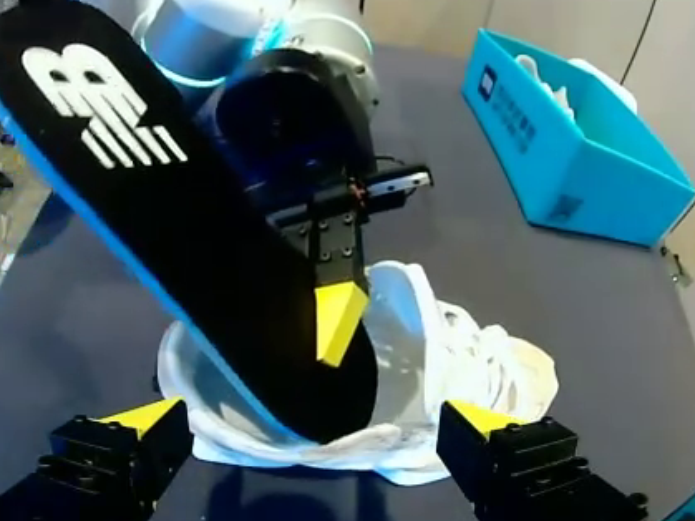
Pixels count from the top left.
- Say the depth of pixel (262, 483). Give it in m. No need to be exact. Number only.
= 0.21
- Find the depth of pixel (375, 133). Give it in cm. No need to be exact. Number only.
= 47
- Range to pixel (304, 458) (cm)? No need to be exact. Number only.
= 15
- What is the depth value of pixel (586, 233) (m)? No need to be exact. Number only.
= 0.41
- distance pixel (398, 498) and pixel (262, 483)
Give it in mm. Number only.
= 102
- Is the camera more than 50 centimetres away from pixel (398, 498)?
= No
